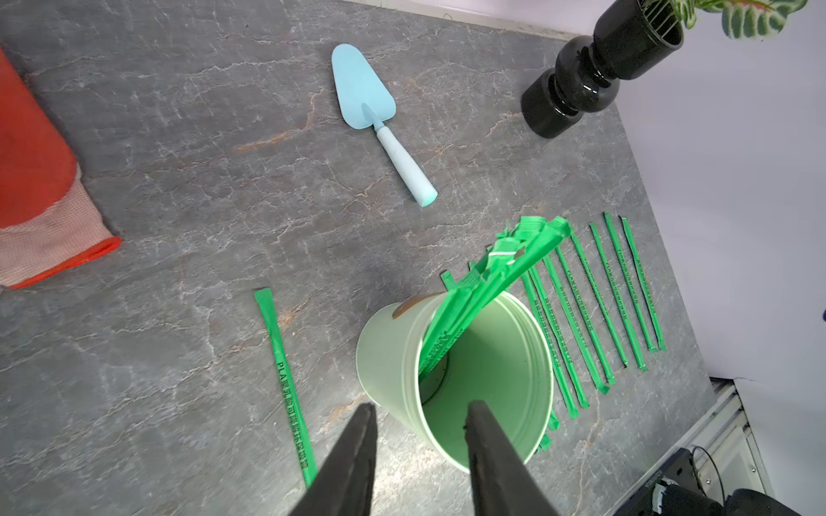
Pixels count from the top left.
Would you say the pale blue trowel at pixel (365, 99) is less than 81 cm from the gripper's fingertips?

yes

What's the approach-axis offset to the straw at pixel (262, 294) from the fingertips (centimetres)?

16.6 cm

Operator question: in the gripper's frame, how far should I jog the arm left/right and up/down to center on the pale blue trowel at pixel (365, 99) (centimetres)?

left: 6.2 cm / up: 8.6 cm

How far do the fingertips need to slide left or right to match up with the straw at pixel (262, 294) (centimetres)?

left: 14.5 cm

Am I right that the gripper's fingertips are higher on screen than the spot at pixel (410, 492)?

yes

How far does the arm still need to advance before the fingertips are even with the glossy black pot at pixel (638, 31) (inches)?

13.2 in

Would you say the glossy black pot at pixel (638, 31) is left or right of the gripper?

right

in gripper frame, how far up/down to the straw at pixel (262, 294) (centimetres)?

down: 6.8 cm

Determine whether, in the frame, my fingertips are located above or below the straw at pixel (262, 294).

below

